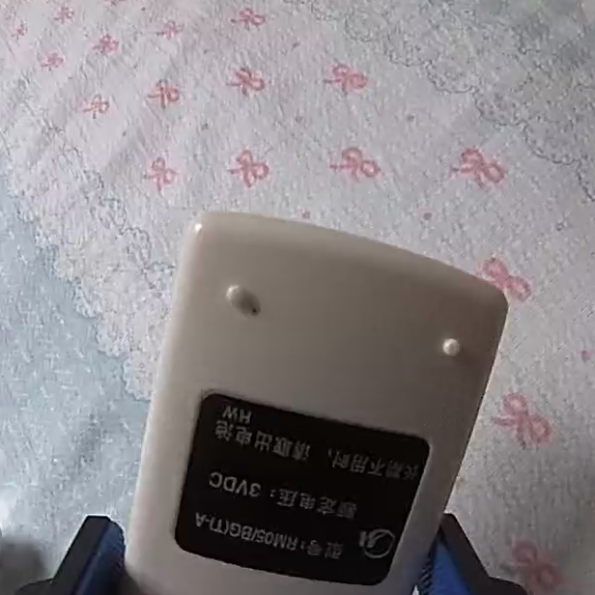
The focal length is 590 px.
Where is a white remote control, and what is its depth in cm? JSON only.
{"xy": [325, 365], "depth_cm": 9.1}
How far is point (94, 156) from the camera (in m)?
0.228
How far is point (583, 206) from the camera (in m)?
0.150
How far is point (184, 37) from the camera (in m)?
0.226
